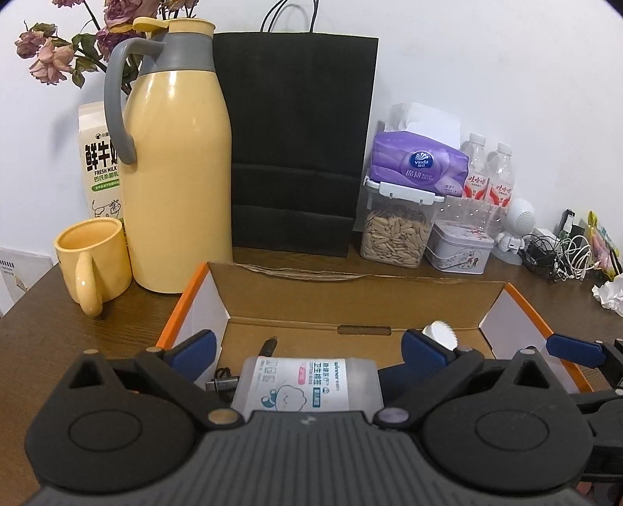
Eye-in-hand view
sensor-to-surface at (x=242, y=88) distance - 343 mm
range to the surface at (x=147, y=108) - 220 mm
farther of the surface at (x=308, y=213) and the surface at (x=225, y=230) - the surface at (x=308, y=213)
the surface at (x=308, y=213) to the surface at (x=147, y=108) dist - 261 mm
the surface at (x=285, y=59) distance to camera - 320 mm
distance from camera to the surface at (x=367, y=23) - 364 mm
distance camera to the surface at (x=303, y=201) - 410 mm
